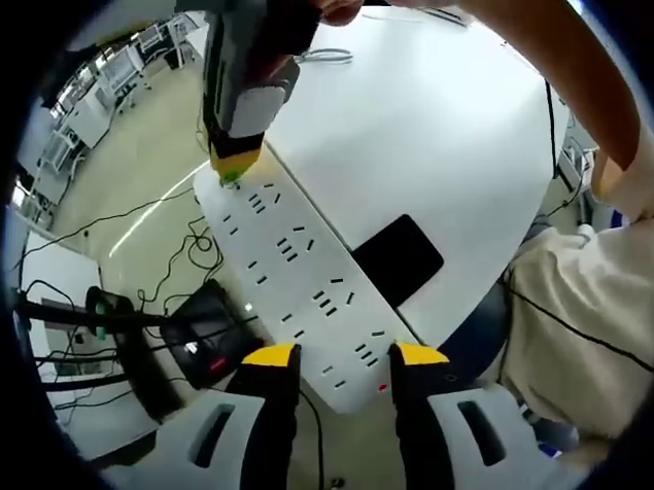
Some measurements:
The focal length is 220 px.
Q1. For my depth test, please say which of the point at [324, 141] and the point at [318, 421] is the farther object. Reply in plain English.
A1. The point at [318, 421], by depth.

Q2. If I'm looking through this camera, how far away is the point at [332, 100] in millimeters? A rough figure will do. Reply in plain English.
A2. That's 198 mm.

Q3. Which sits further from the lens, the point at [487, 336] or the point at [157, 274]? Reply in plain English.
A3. It's the point at [157, 274].

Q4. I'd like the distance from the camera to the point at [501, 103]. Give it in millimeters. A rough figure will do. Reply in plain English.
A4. Around 224 mm.

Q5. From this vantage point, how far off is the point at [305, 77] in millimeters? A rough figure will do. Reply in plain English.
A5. Estimated at 214 mm.

